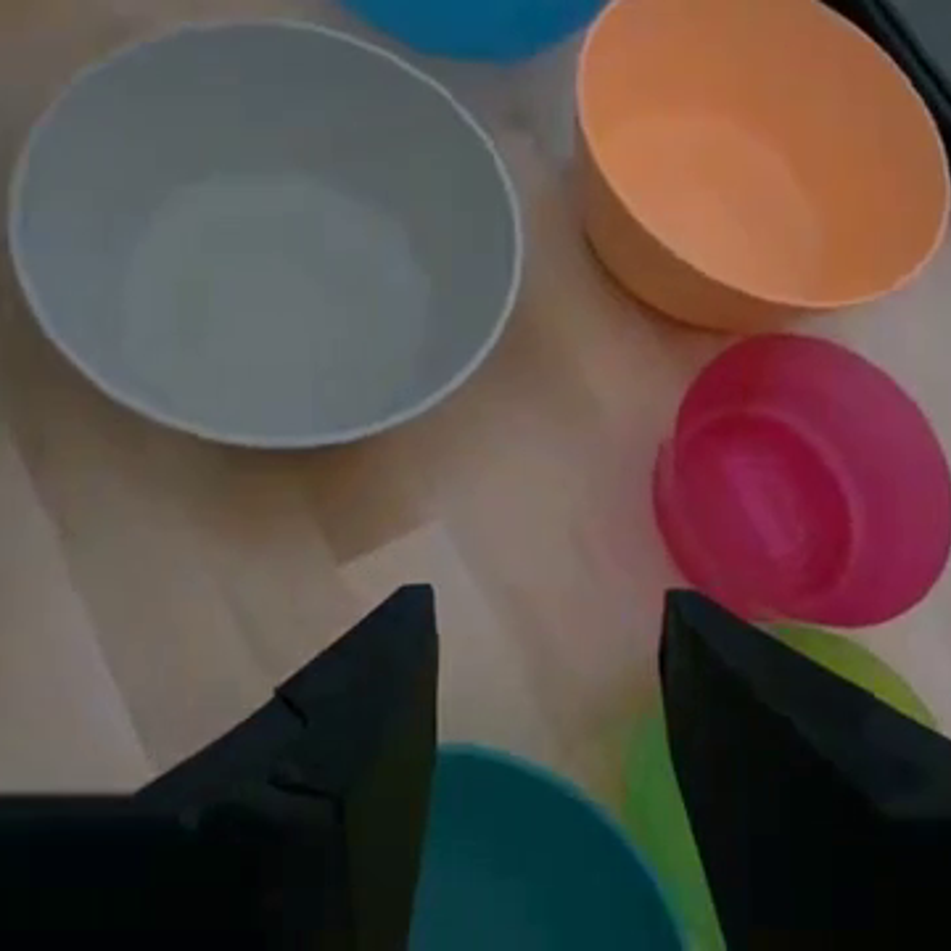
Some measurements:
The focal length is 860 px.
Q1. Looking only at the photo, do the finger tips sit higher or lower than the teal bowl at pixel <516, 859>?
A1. higher

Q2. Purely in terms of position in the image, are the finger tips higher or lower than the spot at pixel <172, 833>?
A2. higher

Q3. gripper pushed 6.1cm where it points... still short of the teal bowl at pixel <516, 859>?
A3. yes

